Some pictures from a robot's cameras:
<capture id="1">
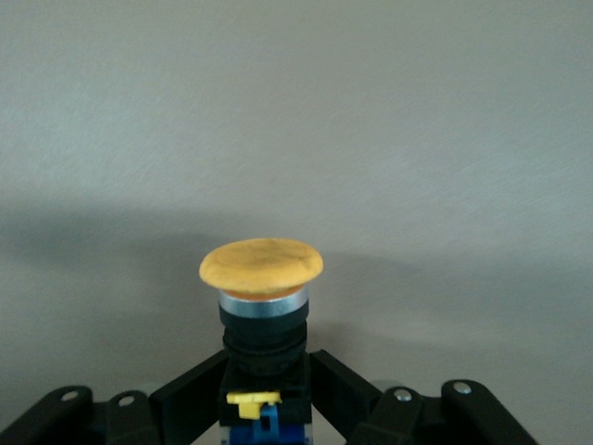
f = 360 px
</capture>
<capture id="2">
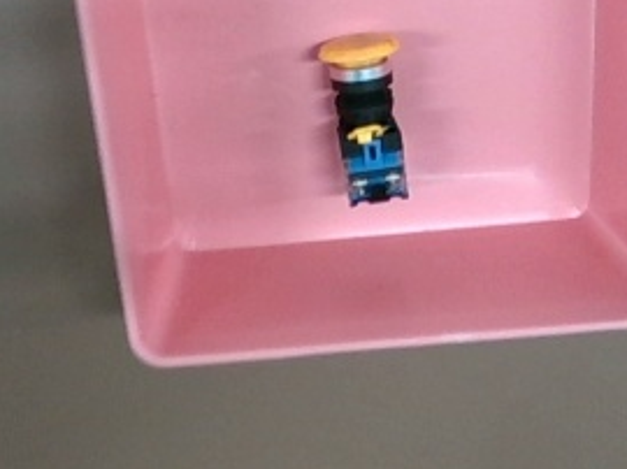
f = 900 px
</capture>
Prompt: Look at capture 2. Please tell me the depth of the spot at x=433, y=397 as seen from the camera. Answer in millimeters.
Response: Maybe 523 mm.

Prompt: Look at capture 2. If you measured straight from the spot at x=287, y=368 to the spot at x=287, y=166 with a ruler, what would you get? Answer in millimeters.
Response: That's roughly 120 mm.

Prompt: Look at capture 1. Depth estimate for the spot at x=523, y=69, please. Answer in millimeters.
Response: 190 mm from the camera.

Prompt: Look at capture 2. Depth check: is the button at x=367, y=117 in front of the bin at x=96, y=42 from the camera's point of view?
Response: no

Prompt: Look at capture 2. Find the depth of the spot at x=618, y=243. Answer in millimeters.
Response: I'd say 444 mm.

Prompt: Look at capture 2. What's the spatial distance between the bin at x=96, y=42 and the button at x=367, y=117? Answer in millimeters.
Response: roughly 138 mm

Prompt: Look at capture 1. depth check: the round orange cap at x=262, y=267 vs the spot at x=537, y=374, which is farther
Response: The spot at x=537, y=374 lies farther out.

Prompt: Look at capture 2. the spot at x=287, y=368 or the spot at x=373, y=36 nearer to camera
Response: Going with the spot at x=373, y=36.

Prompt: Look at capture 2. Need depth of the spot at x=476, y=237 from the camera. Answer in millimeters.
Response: 472 mm, roughly.

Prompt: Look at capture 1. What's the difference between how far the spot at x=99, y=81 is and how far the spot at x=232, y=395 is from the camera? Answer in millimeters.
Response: Around 84 mm deeper.

